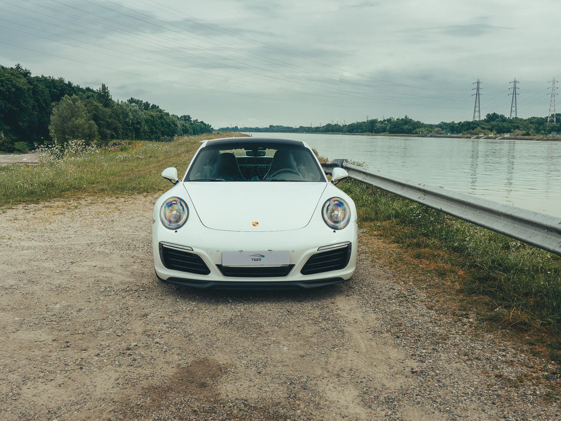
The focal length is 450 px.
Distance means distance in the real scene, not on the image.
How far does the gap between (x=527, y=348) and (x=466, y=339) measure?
376mm

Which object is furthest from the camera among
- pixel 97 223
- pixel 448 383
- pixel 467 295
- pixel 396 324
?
pixel 97 223

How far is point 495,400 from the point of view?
251 cm

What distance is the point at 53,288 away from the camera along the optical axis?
13.7ft

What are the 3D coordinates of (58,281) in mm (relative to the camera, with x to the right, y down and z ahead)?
(-2226, 709, 4370)

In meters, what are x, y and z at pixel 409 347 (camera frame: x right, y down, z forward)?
(0.89, 0.95, 3.16)

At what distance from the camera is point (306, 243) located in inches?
151

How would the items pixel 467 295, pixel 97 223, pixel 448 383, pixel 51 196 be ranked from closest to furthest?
pixel 448 383 < pixel 467 295 < pixel 97 223 < pixel 51 196

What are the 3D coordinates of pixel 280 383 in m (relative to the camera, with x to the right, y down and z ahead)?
(0.00, 1.01, 2.62)

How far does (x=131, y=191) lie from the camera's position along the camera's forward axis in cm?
1095

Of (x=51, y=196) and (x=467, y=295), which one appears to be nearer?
(x=467, y=295)

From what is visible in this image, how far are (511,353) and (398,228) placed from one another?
3920 mm

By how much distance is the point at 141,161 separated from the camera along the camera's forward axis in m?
19.2

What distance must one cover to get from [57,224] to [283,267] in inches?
193

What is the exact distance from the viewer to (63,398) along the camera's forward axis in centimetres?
238

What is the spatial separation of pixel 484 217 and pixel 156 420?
4.06m

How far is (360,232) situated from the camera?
687 centimetres

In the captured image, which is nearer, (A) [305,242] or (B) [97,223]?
(A) [305,242]

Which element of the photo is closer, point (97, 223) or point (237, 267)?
point (237, 267)

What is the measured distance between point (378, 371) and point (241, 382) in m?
0.85

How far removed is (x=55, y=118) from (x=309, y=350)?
3310 inches

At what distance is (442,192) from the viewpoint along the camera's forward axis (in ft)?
19.4

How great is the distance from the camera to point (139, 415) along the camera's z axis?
224 centimetres
